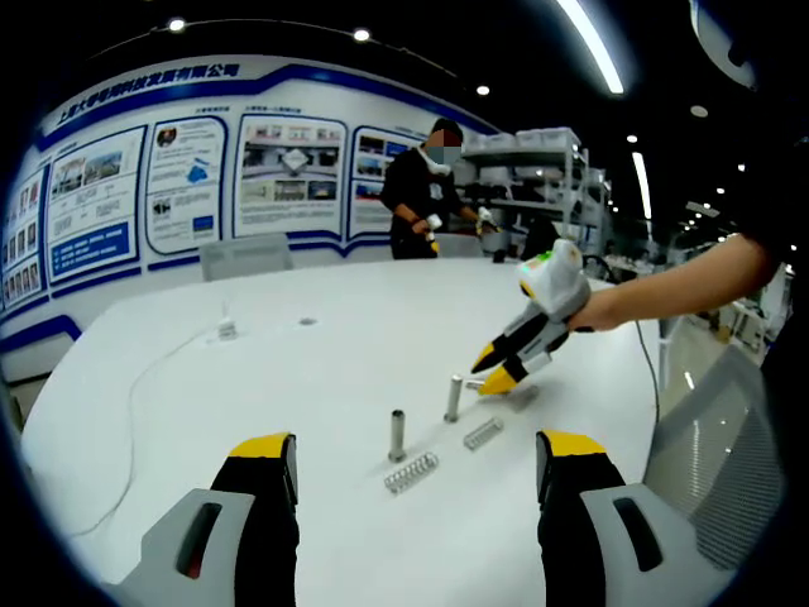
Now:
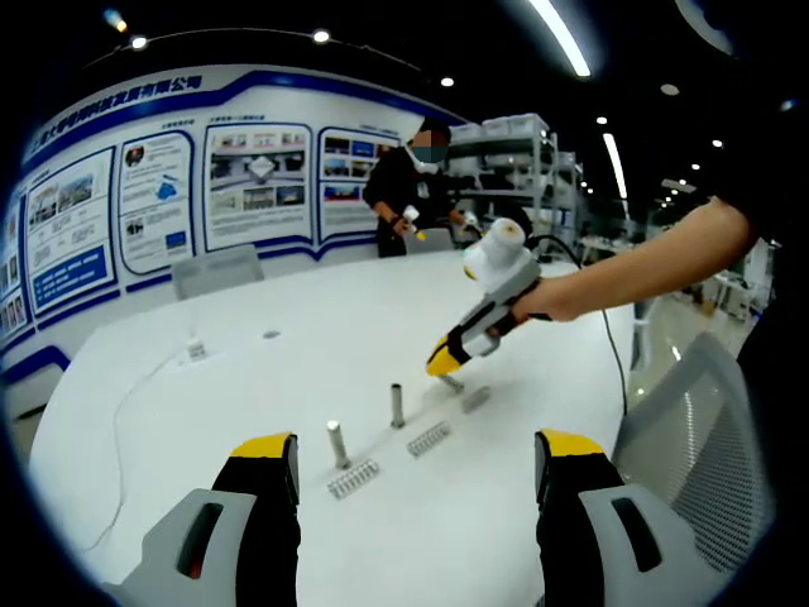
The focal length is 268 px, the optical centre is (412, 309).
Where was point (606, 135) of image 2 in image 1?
[635, 154]
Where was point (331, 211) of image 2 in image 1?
[362, 210]
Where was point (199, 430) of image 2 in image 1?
[227, 413]
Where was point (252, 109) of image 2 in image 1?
[288, 101]
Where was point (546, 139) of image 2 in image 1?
[578, 154]
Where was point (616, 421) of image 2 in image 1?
[649, 429]
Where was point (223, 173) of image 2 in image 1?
[255, 162]
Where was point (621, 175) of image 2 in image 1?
[647, 195]
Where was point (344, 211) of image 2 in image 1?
[374, 211]
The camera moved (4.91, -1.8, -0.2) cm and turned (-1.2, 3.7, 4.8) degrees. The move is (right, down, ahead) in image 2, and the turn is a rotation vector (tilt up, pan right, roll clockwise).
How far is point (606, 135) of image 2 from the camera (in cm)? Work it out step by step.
Match in image 1: (635, 154)
Lens distortion: too large to triangulate
Estimated depth ≈ 295.7 cm
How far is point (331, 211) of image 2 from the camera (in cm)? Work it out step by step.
Match in image 1: (362, 210)
Lens distortion: too large to triangulate
Estimated depth ≈ 226.2 cm
